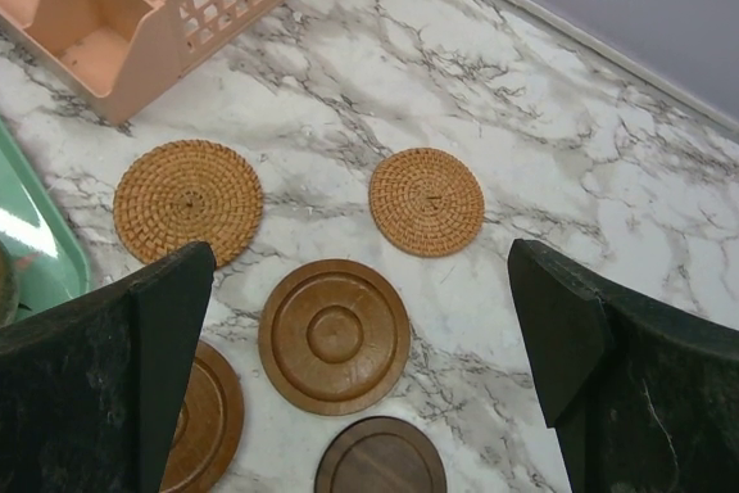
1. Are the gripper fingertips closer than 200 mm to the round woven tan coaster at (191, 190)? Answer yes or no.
no
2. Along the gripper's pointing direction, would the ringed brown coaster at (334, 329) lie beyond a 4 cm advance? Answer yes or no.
yes
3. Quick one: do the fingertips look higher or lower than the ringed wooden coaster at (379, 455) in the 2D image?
higher
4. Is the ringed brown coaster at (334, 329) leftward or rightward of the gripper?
left
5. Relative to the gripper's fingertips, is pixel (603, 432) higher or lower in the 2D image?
lower
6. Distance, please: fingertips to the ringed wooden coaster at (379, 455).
0.254 m
